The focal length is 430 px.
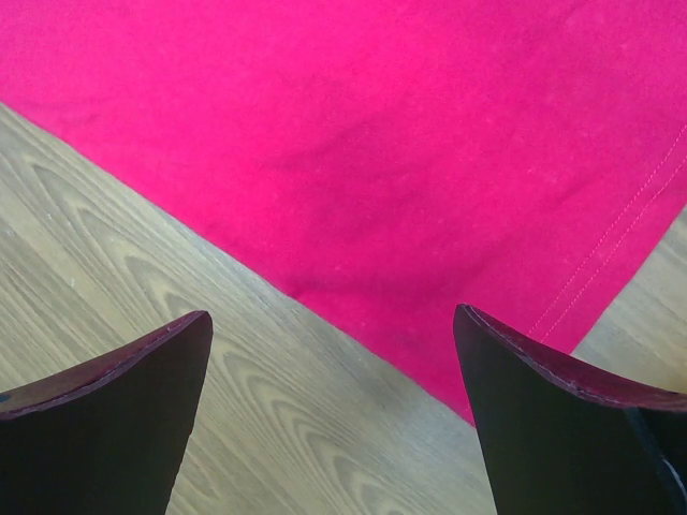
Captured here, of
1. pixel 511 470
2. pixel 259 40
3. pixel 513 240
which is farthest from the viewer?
pixel 259 40

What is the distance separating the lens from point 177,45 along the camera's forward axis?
0.781 feet

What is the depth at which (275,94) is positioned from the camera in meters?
0.227

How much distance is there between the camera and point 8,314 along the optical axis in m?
0.286

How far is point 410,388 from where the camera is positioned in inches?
8.90

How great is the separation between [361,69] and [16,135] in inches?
9.03

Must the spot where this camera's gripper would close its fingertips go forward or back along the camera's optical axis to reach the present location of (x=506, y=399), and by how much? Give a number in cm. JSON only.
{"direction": "back", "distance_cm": 4.7}

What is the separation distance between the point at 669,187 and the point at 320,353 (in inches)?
7.35

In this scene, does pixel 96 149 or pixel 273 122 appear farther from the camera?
pixel 96 149

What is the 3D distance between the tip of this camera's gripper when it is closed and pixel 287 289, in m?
0.090

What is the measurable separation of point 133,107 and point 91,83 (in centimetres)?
3.3

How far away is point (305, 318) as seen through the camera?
0.236m

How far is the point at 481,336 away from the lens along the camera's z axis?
121mm

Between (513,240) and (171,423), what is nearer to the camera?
(171,423)

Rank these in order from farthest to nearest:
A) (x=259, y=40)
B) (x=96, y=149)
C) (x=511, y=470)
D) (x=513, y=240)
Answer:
(x=96, y=149) > (x=259, y=40) > (x=513, y=240) > (x=511, y=470)

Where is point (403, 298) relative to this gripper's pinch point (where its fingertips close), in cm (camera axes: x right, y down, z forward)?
(3.5, 0.1, 7.2)

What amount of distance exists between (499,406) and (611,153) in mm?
147

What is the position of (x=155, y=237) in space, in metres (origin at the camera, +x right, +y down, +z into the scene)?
(-0.115, -0.014, 0.254)

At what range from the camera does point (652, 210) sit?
19.1 cm

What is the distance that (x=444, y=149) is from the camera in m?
0.210

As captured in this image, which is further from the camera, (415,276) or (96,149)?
(96,149)

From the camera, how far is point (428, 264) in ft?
0.710

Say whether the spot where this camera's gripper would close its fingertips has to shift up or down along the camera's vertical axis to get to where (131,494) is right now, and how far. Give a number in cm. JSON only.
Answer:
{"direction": "down", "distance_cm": 3.3}

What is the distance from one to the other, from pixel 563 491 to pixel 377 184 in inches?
6.55

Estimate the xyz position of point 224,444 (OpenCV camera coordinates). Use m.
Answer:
(-0.073, 0.111, 0.255)

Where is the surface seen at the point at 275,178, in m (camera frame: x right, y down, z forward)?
(-0.038, -0.045, 0.232)

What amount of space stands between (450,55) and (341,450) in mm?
216
